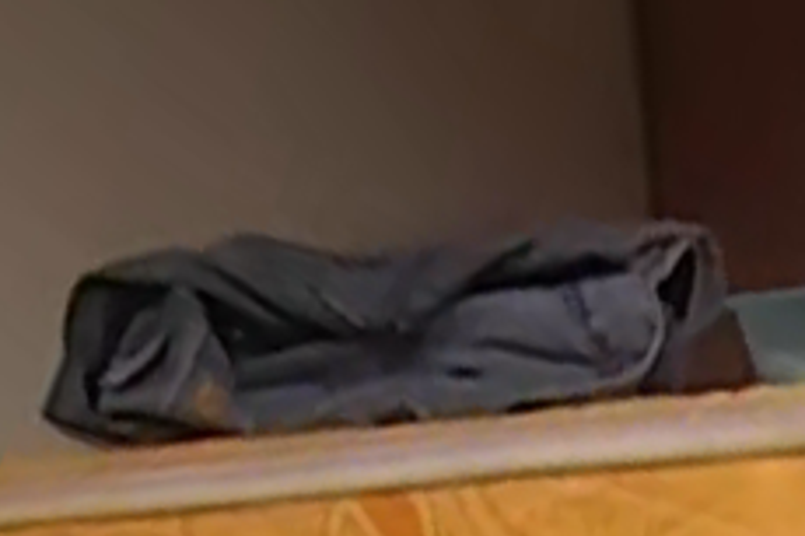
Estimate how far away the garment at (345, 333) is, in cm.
98.2
